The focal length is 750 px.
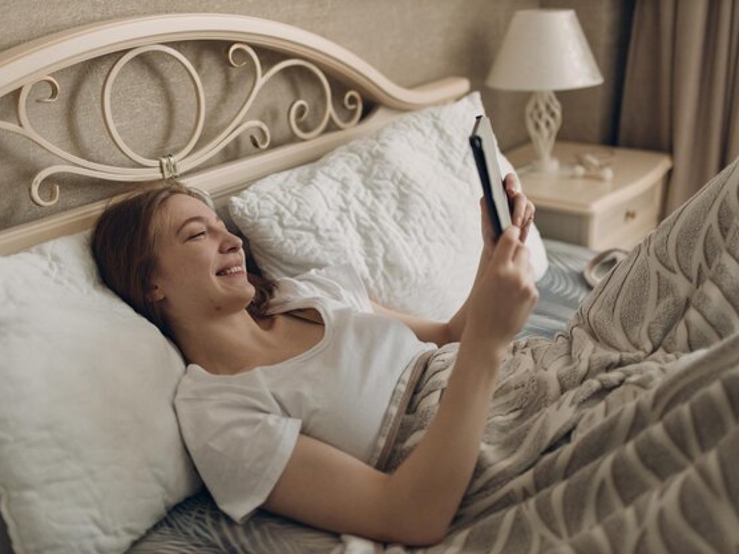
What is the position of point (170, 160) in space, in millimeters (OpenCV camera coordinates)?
(-376, -222, 1421)

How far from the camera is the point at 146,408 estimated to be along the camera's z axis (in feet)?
3.39

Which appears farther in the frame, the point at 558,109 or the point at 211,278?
the point at 558,109

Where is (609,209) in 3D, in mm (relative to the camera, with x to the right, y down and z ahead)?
(688, -194, 2136)

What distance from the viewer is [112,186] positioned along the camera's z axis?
4.60 ft

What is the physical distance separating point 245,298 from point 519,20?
4.77 ft

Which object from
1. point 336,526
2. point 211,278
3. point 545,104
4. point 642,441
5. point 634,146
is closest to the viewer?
point 642,441

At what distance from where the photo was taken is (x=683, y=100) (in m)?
2.43

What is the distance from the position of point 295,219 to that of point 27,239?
46cm

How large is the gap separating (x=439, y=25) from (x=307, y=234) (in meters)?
1.10

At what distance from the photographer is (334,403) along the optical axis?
3.48 feet

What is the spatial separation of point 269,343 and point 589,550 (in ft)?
1.94

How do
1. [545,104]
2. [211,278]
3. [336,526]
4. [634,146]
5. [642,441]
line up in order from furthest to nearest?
1. [634,146]
2. [545,104]
3. [211,278]
4. [336,526]
5. [642,441]

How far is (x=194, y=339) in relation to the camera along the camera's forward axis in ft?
3.85

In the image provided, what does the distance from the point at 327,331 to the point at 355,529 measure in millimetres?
324

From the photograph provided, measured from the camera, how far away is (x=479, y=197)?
65.9 inches

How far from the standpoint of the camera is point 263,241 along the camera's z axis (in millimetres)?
1392

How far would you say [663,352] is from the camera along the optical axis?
1.07m

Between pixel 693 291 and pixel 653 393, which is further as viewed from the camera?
pixel 693 291

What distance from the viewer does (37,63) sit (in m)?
1.17

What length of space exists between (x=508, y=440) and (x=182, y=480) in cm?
46

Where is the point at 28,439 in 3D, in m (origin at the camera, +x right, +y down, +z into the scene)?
(-0.42, 0.20, 0.93)
